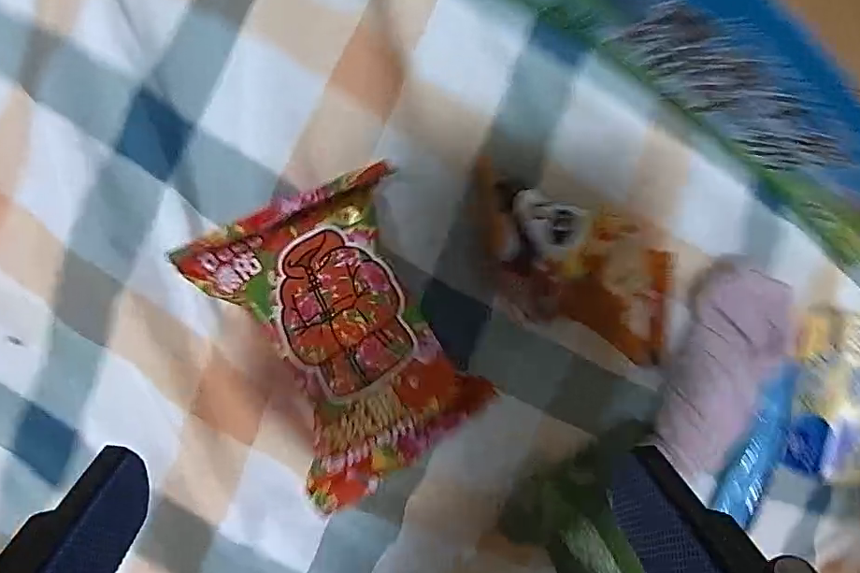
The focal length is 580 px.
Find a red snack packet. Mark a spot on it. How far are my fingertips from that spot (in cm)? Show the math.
Where the fingertips would meet: pixel (373, 427), depth ≈ 13.1 cm
Red snack packet: pixel (341, 326), depth ≈ 21.7 cm
Forward = object depth - fingertip depth = 21.7 - 13.1 = 8.6 cm
Right of the fingertips ≈ -1.2 cm
Down from the fingertips ≈ -1.6 cm
Straight-line distance = sqrt(forward^2 + right^2 + down^2) = sqrt(8.6^2 + (-1.2)^2 + (-1.6)^2) = 8.8 cm
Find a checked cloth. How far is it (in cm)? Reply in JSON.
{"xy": [150, 41], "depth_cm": 20.6}
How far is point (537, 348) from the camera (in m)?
0.232
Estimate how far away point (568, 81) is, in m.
0.232
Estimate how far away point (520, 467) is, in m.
0.231
